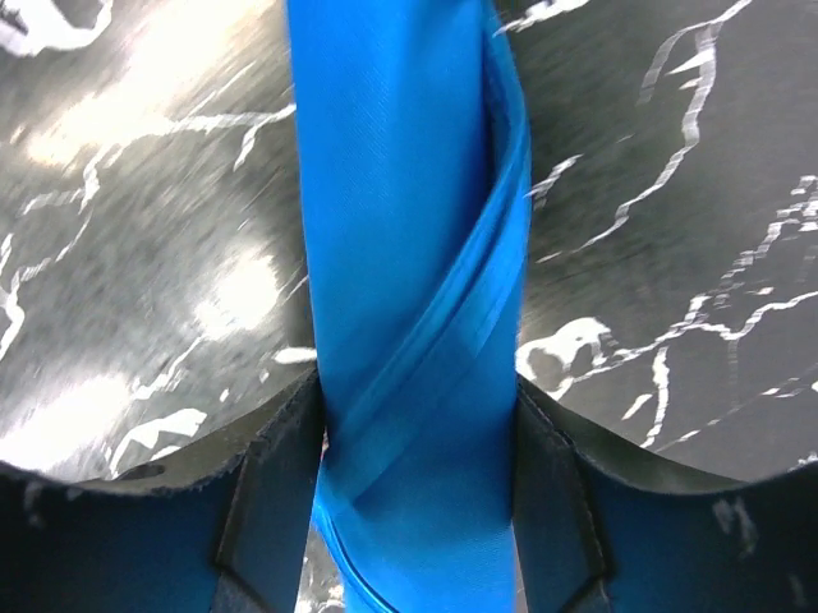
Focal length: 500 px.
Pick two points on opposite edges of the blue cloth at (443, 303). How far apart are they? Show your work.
Physical size ≈ 4.6 cm
Edge pixels: (313, 310), (520, 300)
Size in the image = √((520 - 313)² + (310 - 300)²) = 207 px
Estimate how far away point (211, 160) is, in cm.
12.6
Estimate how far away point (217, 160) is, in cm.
12.6
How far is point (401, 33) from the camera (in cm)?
9.2
